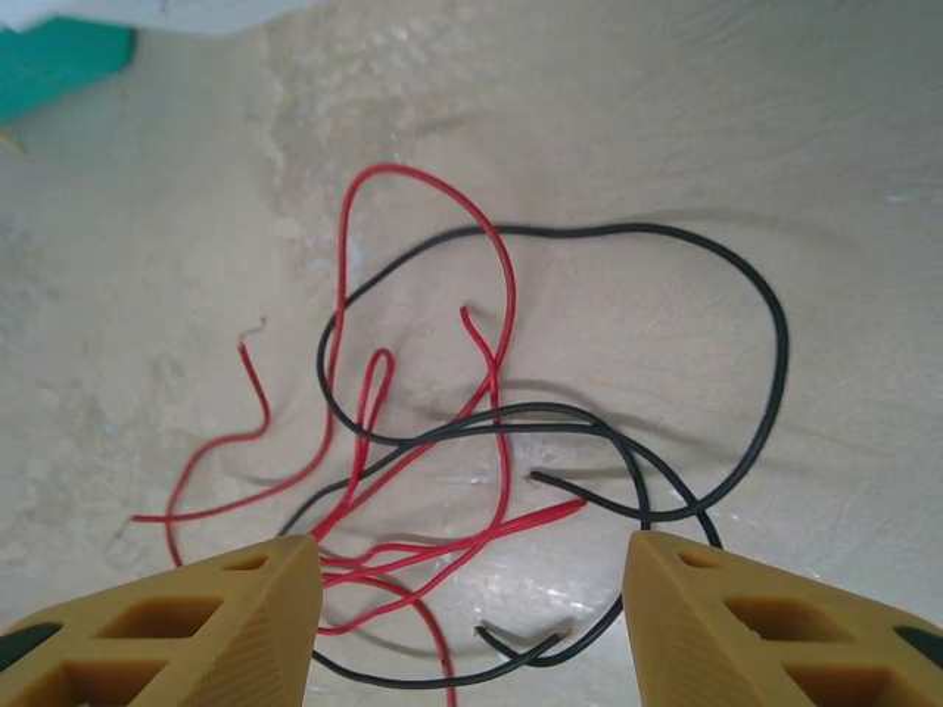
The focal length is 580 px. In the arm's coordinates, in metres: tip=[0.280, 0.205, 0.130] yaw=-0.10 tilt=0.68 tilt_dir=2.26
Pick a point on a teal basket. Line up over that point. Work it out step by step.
Teal basket: at (64, 55)
Spot straight below the gripper: (643, 452)
Gap right in the image ≈ -0.281 m
Gap up in the image ≈ 0.184 m
Image right, in the arm's axes = (cos(yaw), sin(yaw)) = (cos(-0.10), sin(-0.10)) = (0.995, -0.100)
Image up, in the arm's axes = (-sin(yaw), cos(yaw)) = (0.100, 0.995)
Move = gap right × image right + gap up × image up = -0.281 × (0.995, -0.100) + 0.184 × (0.100, 0.995) = (-0.261, 0.211) m
Goal = tip + move = (0.280, 0.205) + (-0.261, 0.211) = (0.019, 0.416) m
Distance to move = √((-0.261)² + 0.211²) = 0.336 m
Lined up before moving (within 0.02 m)? 0.336 ≥ 0.02, so no
